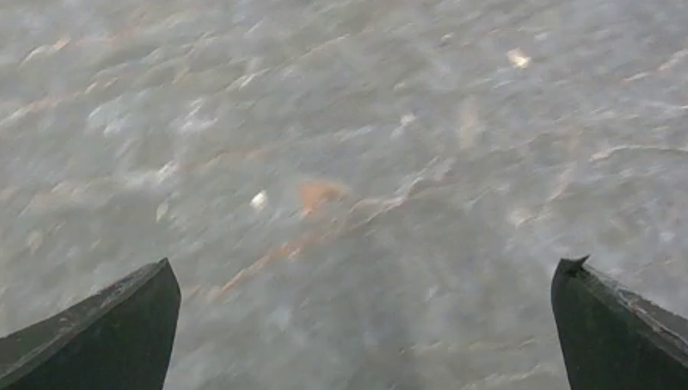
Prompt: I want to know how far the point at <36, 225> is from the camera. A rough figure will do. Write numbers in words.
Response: twenty-one centimetres

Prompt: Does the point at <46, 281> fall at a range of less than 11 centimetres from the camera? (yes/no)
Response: no

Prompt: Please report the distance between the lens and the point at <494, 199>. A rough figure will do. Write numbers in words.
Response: twenty-six centimetres

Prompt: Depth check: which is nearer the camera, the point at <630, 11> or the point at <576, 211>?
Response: the point at <576, 211>

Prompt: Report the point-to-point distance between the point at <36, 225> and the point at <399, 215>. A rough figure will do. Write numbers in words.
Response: twelve centimetres

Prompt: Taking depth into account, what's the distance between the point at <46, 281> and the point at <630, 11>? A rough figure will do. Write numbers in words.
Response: thirty centimetres

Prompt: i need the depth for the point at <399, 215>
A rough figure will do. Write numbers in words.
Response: twenty-five centimetres

